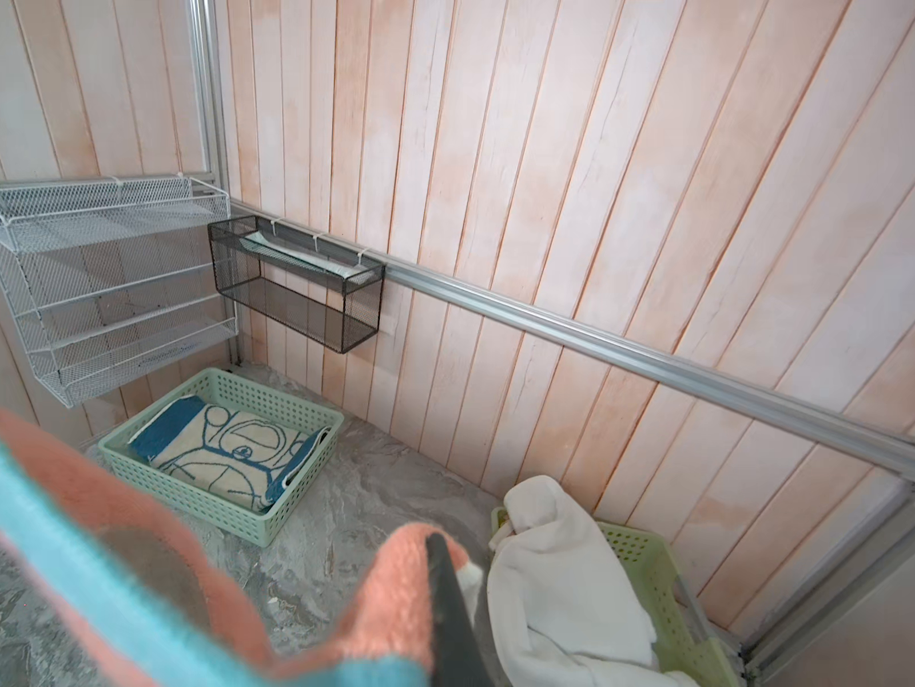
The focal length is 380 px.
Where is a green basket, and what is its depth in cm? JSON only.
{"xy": [225, 390], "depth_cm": 84.5}
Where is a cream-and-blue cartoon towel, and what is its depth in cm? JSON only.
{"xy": [229, 451], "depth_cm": 73.9}
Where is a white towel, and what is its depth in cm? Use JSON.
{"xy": [572, 628], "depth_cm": 51.0}
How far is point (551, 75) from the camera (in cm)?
51.2
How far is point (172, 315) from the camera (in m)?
0.798
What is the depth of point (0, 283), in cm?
57.9
